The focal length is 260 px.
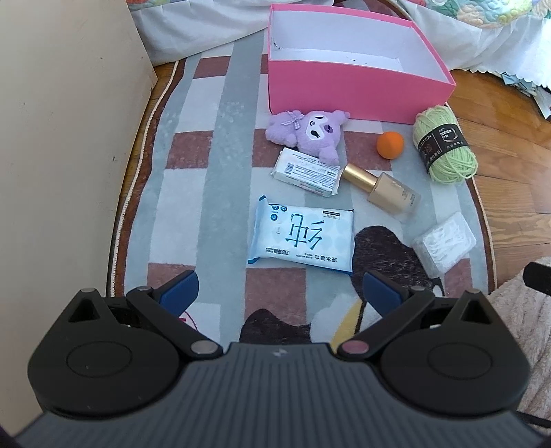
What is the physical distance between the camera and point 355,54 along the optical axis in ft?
1.48

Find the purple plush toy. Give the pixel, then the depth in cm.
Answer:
(310, 132), 33.2 cm

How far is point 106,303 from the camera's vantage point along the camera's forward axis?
0.08 meters

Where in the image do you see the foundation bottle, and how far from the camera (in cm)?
(382, 187), 30.9 cm

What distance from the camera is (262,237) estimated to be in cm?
29.1

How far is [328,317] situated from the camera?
28.5cm

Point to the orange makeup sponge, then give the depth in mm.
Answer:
(390, 145), 334 mm

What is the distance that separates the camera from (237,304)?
0.949 feet

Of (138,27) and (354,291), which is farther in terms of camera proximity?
(138,27)

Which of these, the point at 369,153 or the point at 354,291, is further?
the point at 369,153

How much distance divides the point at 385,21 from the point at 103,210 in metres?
0.59

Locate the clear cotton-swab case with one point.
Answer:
[444,241]

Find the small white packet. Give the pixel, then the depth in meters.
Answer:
[306,172], 0.326 meters

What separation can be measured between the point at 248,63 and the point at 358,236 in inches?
14.91

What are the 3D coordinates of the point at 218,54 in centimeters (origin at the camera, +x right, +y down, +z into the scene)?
(-12.4, -33.0, 45.1)

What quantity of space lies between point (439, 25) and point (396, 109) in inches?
11.15

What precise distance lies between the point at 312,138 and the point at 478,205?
0.998ft

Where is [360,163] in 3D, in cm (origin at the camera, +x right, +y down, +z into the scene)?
(12.0, -7.3, 35.8)

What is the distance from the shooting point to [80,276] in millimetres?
235

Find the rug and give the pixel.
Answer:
(214, 137)

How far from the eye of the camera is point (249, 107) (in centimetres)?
39.4

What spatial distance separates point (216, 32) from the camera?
42.5cm

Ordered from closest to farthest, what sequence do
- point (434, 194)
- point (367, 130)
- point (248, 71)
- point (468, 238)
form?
point (468, 238) < point (434, 194) < point (367, 130) < point (248, 71)
